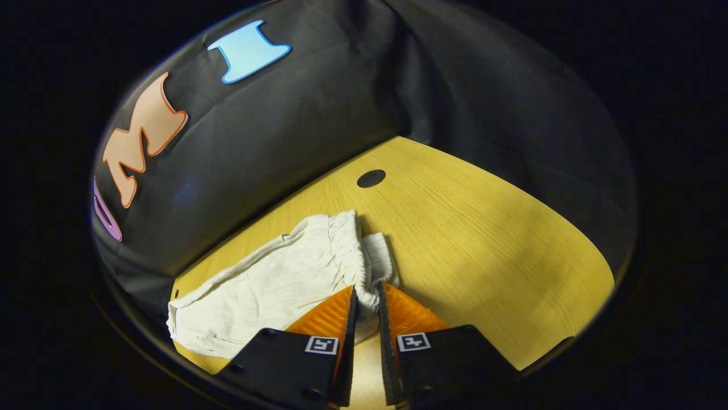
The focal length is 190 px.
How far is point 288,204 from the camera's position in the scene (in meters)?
0.388

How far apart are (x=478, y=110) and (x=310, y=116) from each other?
0.396 metres

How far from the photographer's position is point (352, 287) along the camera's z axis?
12.2 cm

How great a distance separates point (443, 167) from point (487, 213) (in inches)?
4.93

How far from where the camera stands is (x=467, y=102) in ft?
1.058

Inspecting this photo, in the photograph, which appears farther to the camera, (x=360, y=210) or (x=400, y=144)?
(x=400, y=144)

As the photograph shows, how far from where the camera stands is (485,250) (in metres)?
0.141

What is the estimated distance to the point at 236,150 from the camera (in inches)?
11.27

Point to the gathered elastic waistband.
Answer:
(347,244)

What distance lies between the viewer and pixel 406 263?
0.173 metres

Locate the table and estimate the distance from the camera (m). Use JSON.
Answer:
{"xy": [489, 234], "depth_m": 0.151}

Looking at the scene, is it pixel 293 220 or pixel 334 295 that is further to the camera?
pixel 293 220

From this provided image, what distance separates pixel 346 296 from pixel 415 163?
0.867ft

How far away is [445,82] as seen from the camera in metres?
0.307

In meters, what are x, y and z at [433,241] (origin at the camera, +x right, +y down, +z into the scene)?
(0.072, 0.038, 0.178)

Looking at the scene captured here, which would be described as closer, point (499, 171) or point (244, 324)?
point (244, 324)

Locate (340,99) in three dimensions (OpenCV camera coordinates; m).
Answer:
(-0.049, -0.255, 0.306)

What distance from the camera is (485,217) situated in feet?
0.548

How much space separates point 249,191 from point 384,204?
318mm

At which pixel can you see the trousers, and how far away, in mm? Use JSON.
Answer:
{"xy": [267, 284], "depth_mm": 189}
